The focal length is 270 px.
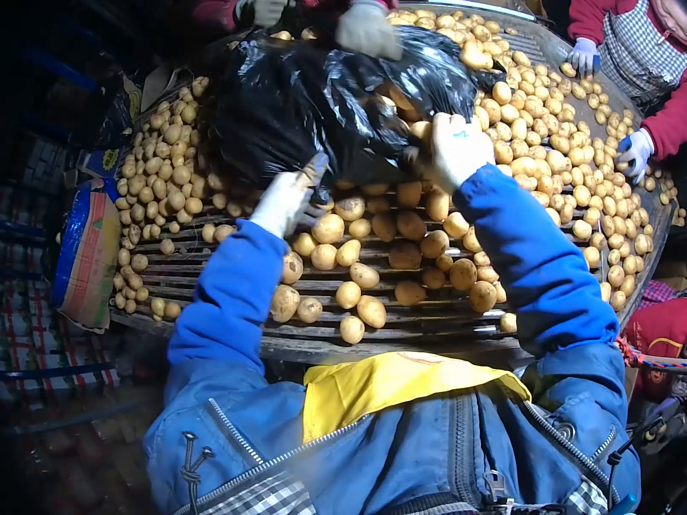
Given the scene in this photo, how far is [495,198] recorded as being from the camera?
25.1cm

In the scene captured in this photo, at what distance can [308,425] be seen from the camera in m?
0.175

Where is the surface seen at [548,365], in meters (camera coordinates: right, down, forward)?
(0.197, 0.107, 0.183)

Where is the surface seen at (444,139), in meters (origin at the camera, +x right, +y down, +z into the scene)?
(0.126, -0.152, 0.295)

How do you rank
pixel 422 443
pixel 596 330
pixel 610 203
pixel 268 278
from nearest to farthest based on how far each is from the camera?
pixel 422 443, pixel 596 330, pixel 268 278, pixel 610 203

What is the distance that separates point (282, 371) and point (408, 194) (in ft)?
2.550

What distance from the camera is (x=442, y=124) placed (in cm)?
30.4

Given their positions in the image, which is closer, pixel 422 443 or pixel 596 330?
pixel 422 443

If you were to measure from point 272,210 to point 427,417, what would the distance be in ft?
0.984

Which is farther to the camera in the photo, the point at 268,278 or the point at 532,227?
the point at 268,278

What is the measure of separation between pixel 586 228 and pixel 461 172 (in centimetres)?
41.0

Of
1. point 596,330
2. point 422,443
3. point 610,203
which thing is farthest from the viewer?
point 610,203

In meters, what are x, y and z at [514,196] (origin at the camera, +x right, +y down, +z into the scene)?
(0.185, -0.067, 0.240)

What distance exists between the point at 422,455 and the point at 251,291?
256 millimetres

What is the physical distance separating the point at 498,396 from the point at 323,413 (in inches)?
5.69

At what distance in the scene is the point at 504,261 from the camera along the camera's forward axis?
10.02 inches

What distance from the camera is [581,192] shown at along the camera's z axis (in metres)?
0.397

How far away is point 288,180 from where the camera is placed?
1.204ft

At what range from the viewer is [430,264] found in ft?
1.546

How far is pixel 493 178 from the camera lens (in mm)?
256

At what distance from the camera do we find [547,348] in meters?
0.207

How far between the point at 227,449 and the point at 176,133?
2.619 feet
